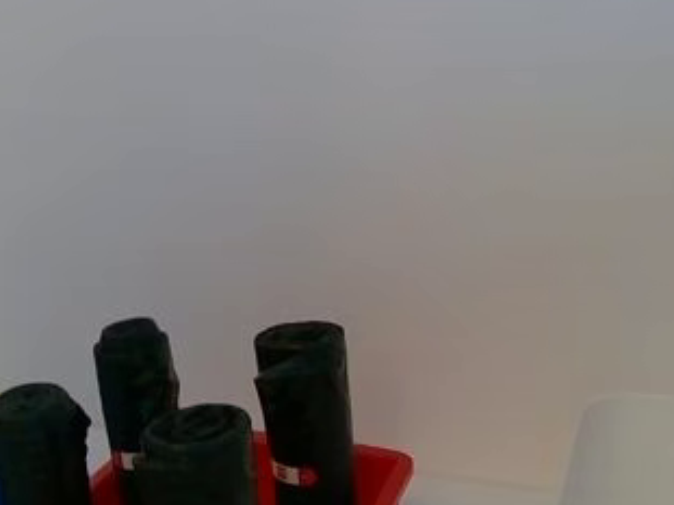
1. How far off is the surface at 525,428 from whoever took this picture?
57.8 centimetres
2. What's the camera's distance to the surface at 341,42?
54.5 centimetres
3. Depth estimate for the surface at 18,389, please.
38.9 centimetres
4. What's the depth to the surface at 363,306?
59.3 centimetres
5. Work out how far the surface at 571,432 is from the camera's viewpoint.
56.7 centimetres
6. Need depth of the surface at 610,423 from the camera.
46.0 centimetres
7. The surface at 118,499 — depth?
49.5 centimetres
8. What's the as-the-crow-flies distance from the surface at 118,499 to the surface at 525,428?
27.3 centimetres
